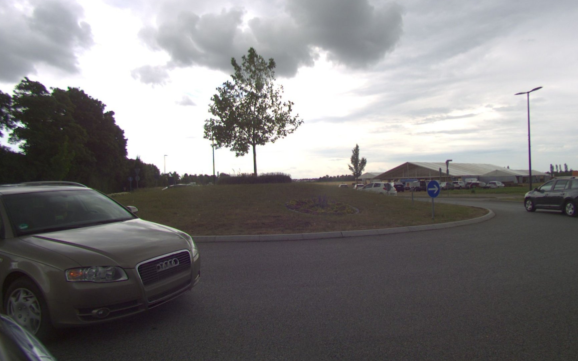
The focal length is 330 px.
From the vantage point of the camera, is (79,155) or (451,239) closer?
(451,239)

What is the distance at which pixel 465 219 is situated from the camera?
11.2 meters

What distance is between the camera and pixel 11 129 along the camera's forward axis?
128ft

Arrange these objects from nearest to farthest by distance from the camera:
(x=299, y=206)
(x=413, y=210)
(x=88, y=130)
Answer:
(x=299, y=206) < (x=413, y=210) < (x=88, y=130)

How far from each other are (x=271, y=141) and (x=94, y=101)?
3757 cm

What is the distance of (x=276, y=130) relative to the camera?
62.6ft

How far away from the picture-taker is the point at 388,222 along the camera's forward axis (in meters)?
9.95

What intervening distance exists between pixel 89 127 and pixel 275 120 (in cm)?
3427

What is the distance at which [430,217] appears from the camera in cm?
1168

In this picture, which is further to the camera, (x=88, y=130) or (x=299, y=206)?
(x=88, y=130)

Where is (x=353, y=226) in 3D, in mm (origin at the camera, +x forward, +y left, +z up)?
(9326, -1813, -1260)

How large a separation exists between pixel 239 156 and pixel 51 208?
1316cm

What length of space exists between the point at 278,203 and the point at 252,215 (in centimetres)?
180

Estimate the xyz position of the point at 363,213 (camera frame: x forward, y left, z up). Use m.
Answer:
(11.42, -2.60, -1.10)

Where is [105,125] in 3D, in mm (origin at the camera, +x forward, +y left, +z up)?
(46394, 25377, 7449)

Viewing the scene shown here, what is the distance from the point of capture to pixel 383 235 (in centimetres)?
826

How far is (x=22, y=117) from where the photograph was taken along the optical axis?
115 ft

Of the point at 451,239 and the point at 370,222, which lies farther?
the point at 370,222

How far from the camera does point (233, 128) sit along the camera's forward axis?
17620 millimetres

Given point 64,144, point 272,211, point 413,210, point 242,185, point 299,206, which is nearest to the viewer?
point 272,211

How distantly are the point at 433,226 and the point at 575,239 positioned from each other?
304cm

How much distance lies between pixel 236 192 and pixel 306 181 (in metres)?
5.11

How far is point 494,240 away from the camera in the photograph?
24.7 ft
